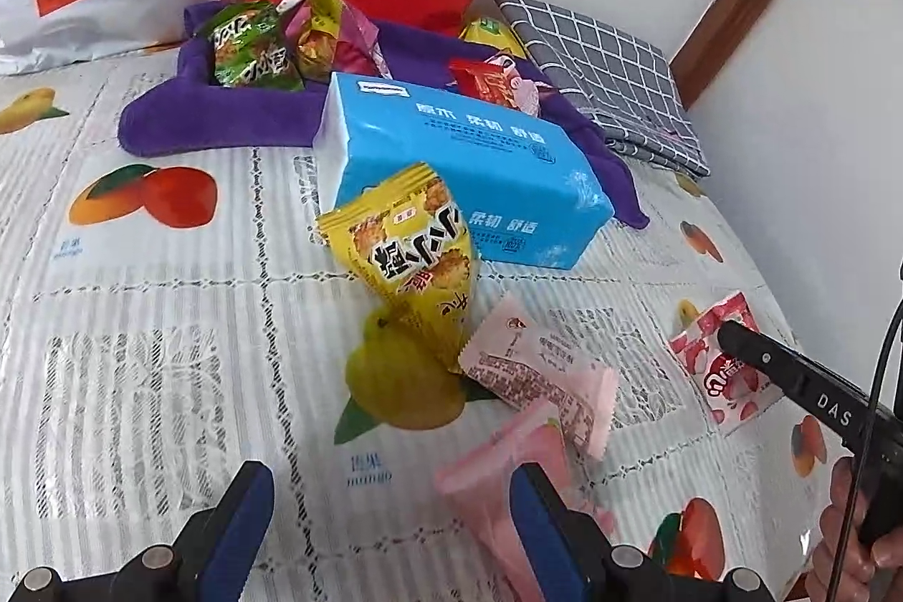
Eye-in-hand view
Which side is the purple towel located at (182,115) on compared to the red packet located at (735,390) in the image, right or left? Left
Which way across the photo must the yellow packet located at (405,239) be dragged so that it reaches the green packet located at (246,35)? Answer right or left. Left
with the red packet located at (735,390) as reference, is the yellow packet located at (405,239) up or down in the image Up
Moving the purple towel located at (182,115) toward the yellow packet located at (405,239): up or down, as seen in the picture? Down
